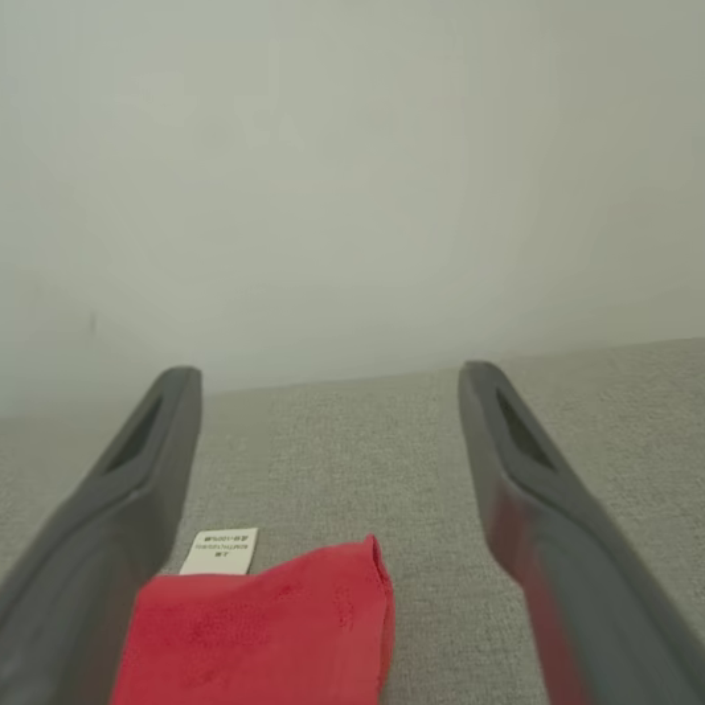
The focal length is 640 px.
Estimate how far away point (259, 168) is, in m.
0.456
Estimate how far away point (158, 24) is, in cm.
41.2
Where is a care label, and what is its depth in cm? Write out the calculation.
Location: (222, 550)
Edge pixels: (189, 551), (254, 551)
Size in pixels = 254 - 189 = 65 px
Actual size ≈ 2.7 cm
Distance from the camera = focal length * actual size / size in pixels = 640 * 2.7 / 65 = 26.6 cm
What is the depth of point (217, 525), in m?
0.278
